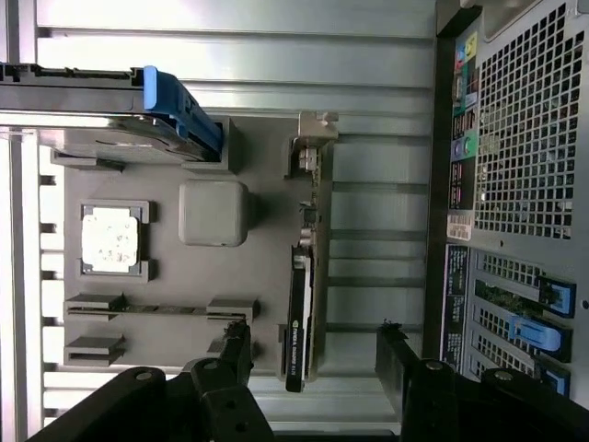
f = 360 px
Please report the distance between the lens and the gpu located at x=302, y=285.
Answer: It's roughly 22.3 cm from the lens.
How much distance separates the camera from the grey parts tray located at x=262, y=268?
Answer: Depth: 30.0 cm.
How distant is the grey parts tray located at x=262, y=268 from the spot at x=561, y=200?
Answer: roughly 20.6 cm
The spot at x=111, y=276 is how far from the camera?
Answer: The spot at x=111, y=276 sits about 28.6 cm away.
Camera-to-spot at x=303, y=417 range?
Answer: I'd estimate 31.4 cm.
Estimate how far from the lens the spot at x=561, y=200 is.
Answer: Looks like 16.6 cm.
What is the Euclidean distance between the gpu located at x=302, y=285 and the spot at x=427, y=293?
Answer: I'd say 12.4 cm.
